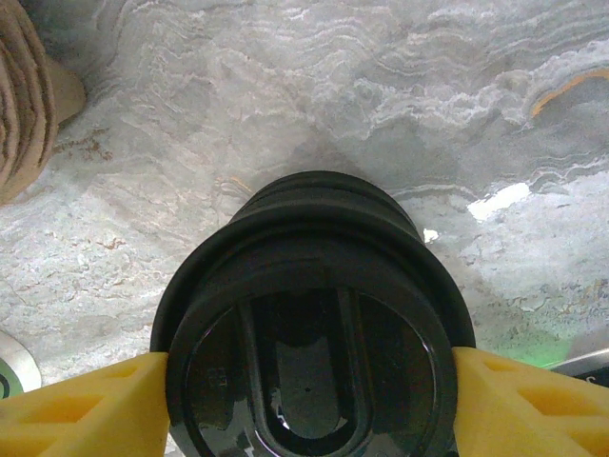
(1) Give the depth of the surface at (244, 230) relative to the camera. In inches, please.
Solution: In camera coordinates, the surface at (244, 230) has a depth of 3.7 inches.
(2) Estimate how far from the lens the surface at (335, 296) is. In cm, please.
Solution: Relative to the camera, the surface at (335, 296) sits at a depth of 8.2 centimeters.
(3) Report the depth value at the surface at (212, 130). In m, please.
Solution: The surface at (212, 130) appears at a camera distance of 0.156 meters.
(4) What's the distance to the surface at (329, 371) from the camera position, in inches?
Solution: The estimated depth of the surface at (329, 371) from the camera is 3.3 inches.
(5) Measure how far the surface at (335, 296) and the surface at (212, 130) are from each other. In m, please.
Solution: The distance separating the surface at (335, 296) and the surface at (212, 130) is roughly 0.103 meters.
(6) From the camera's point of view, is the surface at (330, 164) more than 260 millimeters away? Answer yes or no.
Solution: No
